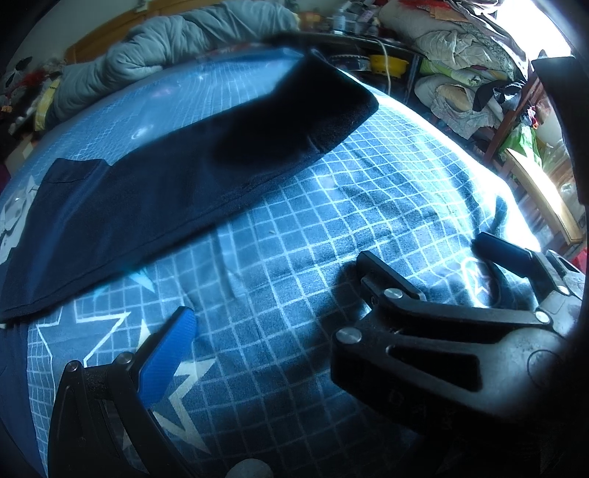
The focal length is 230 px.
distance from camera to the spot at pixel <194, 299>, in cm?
Close to 12.7 centimeters.
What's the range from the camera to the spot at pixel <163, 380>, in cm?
It's 7.8 centimeters away.
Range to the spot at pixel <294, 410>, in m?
Roughly 0.093 meters from the viewpoint.
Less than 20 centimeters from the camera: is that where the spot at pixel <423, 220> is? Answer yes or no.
yes
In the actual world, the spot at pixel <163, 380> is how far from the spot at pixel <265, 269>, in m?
Estimated: 0.085 meters.
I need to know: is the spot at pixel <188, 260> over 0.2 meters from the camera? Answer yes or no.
no
